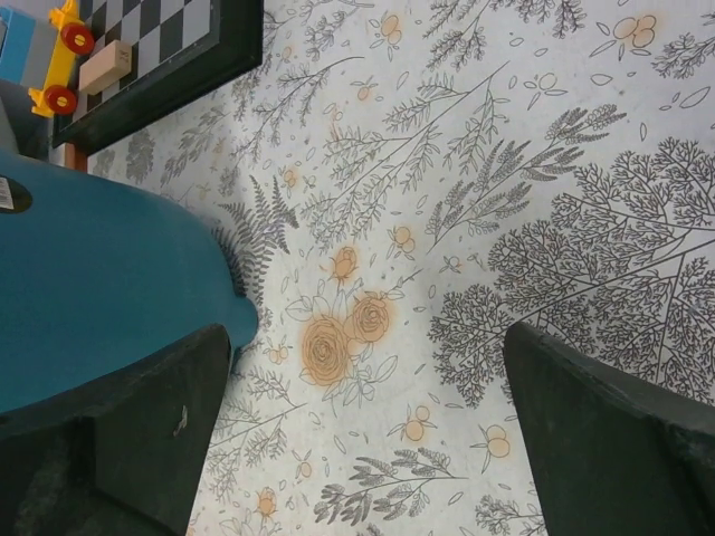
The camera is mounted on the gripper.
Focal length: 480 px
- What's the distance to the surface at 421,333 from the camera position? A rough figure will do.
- 26 cm, roughly.
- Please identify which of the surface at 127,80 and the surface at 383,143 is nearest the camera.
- the surface at 383,143
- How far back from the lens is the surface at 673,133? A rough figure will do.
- Close to 19 cm.
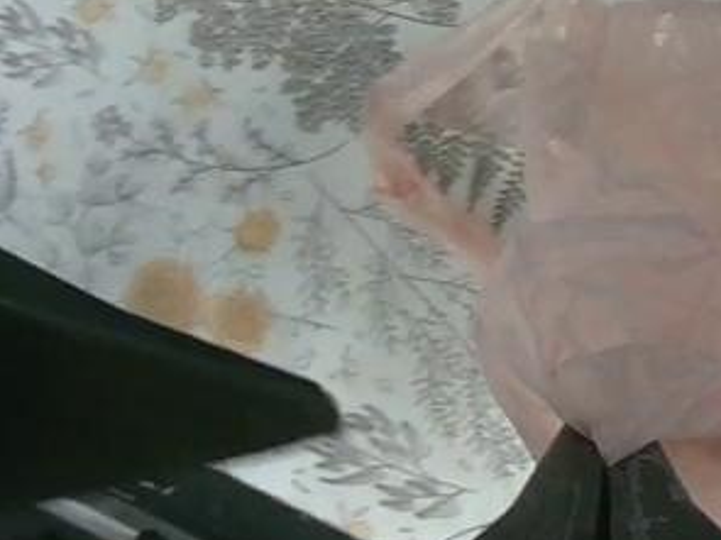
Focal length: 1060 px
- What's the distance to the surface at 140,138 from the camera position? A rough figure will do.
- 51 cm, roughly.
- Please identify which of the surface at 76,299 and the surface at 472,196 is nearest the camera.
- the surface at 76,299
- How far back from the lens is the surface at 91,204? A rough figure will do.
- Close to 52 cm.
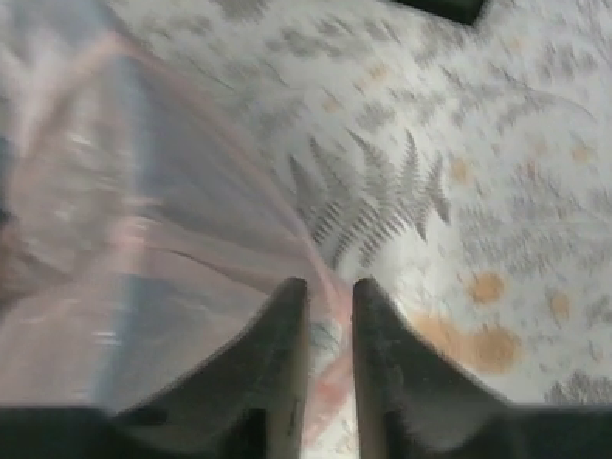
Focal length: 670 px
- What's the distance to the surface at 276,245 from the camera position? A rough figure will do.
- 27 cm, roughly.
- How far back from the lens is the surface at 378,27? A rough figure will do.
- Close to 49 cm.
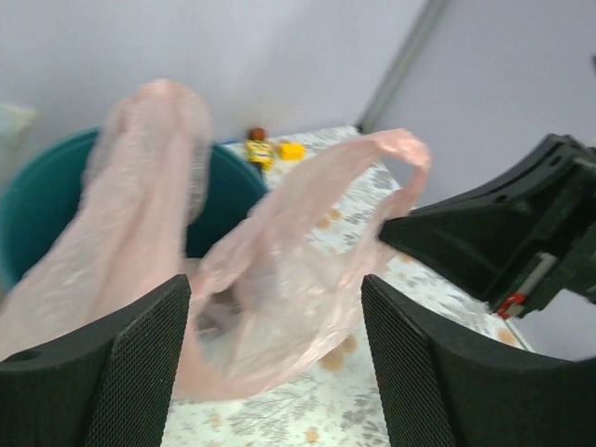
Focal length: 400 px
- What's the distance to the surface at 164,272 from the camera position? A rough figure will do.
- 26 cm, roughly.
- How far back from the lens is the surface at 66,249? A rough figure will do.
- Close to 25 cm.
